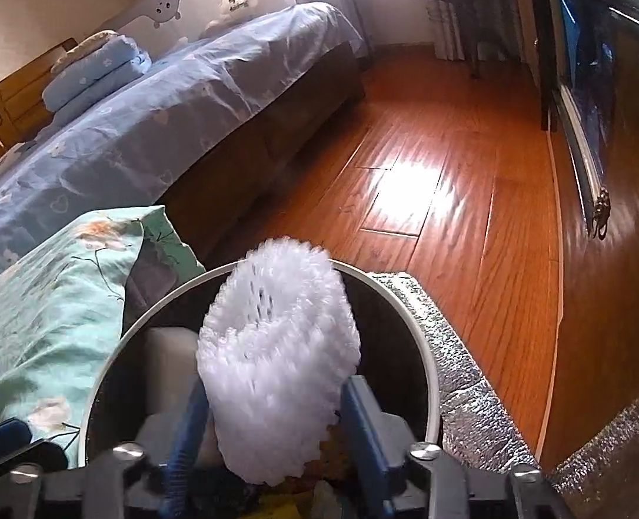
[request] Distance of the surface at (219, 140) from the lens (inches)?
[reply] 34.9 in.
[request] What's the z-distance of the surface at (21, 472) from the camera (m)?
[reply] 0.052 m.
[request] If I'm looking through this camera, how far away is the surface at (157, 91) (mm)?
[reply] 746 mm.
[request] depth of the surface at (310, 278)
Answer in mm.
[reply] 119 mm.
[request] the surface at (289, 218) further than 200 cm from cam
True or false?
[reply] False.
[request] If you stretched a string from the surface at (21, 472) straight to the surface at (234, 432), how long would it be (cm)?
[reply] 6.6 cm.
